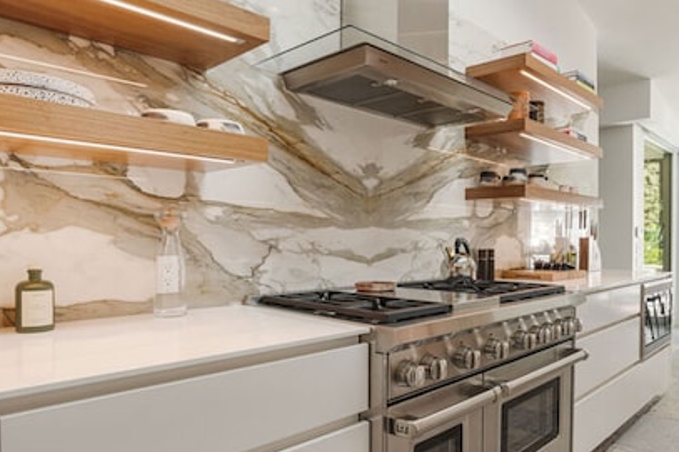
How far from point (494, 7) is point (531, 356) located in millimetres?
2046

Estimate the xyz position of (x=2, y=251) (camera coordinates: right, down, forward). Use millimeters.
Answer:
(-836, 67, 1358)

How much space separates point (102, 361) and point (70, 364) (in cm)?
5

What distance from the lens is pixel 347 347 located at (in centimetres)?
125

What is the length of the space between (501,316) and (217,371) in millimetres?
983

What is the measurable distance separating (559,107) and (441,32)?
1.37 metres

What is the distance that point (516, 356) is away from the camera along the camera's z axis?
5.67 ft

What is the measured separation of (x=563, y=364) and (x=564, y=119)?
7.40 ft

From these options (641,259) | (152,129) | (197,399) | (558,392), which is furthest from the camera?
(641,259)

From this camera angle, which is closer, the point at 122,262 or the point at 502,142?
the point at 122,262

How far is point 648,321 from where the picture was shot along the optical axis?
298 cm

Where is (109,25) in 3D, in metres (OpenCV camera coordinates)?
(-0.59, -0.52, 1.42)

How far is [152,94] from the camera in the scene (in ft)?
5.29

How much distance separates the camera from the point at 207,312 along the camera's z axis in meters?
1.62

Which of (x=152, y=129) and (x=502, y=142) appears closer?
(x=152, y=129)

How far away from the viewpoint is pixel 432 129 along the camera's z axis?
2475 mm

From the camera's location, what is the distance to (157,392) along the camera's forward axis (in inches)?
37.2

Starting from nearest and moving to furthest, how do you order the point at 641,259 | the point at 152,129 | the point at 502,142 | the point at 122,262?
1. the point at 152,129
2. the point at 122,262
3. the point at 502,142
4. the point at 641,259

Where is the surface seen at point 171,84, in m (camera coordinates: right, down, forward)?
(-0.51, -0.44, 1.65)

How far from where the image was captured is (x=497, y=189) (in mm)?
2598

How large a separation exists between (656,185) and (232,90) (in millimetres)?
6156

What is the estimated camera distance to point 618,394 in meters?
2.61

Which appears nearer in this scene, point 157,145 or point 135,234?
point 157,145
